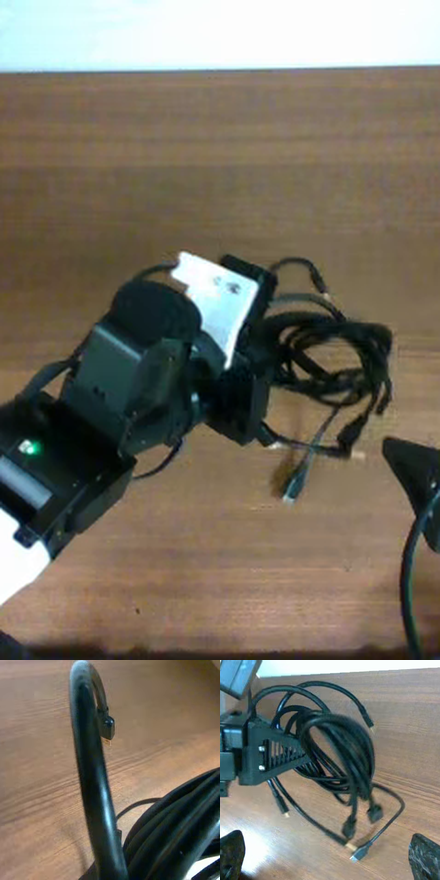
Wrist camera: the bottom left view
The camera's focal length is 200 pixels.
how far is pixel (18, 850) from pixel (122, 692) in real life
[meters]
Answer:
0.409 m
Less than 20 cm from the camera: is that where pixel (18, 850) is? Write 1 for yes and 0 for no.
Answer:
0
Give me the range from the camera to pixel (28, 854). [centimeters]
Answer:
30.2 cm
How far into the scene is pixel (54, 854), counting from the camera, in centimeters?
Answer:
31.1 cm
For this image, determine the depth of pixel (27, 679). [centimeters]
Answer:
42.9 cm
